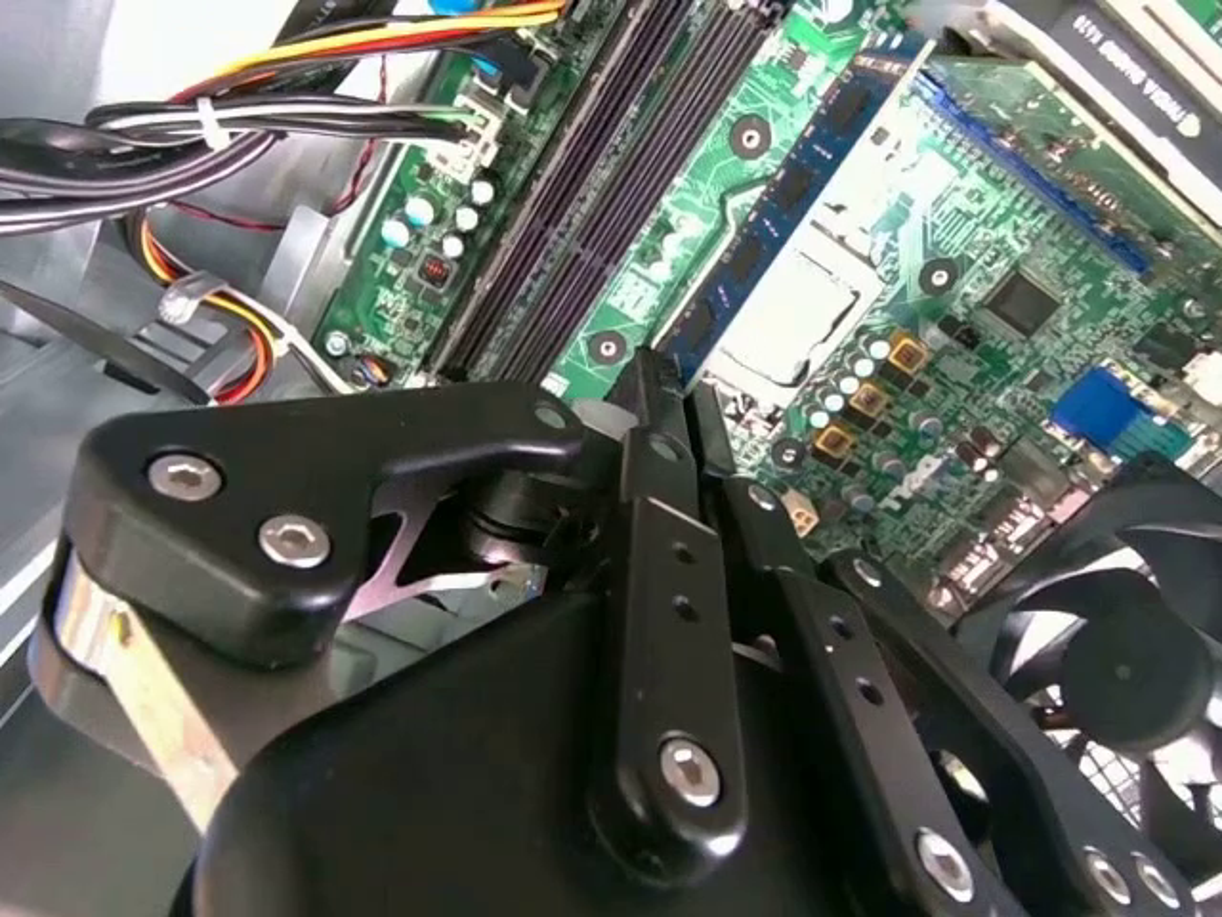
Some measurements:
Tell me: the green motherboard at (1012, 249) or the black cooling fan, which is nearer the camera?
black cooling fan
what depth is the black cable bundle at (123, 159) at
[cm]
15.8
